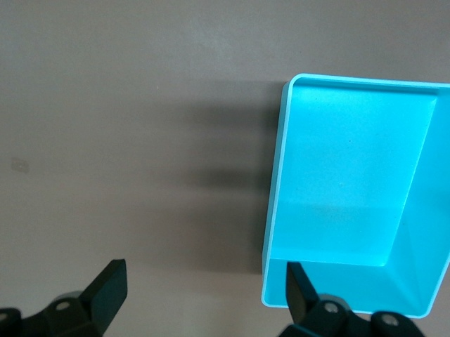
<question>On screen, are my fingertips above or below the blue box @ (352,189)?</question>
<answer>below</answer>
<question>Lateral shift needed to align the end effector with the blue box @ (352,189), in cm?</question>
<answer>right 21.5 cm</answer>
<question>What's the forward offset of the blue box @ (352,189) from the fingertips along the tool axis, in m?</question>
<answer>0.270 m</answer>
